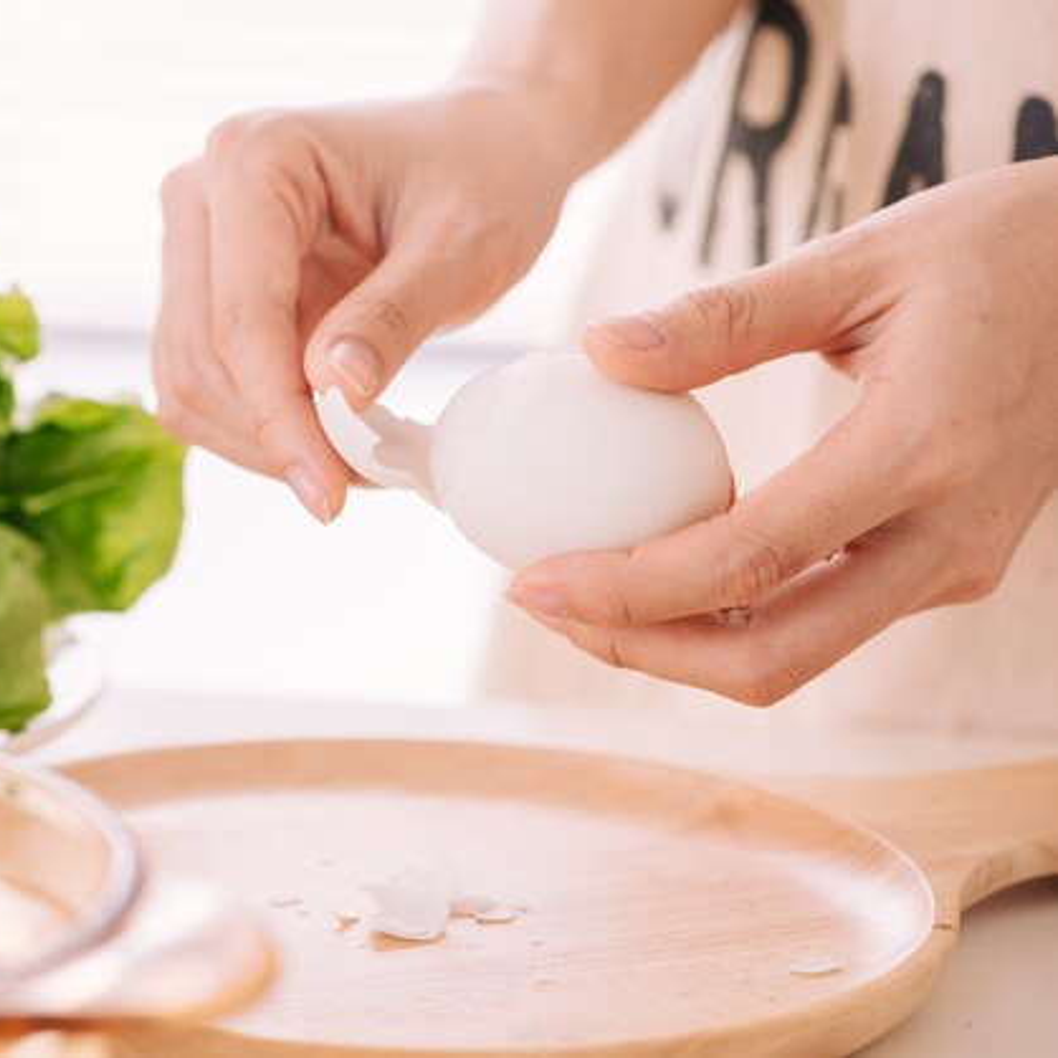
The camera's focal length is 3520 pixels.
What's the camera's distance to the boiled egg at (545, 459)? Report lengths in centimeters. approximately 64.7 centimeters
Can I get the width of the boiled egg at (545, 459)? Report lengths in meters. approximately 0.039 meters
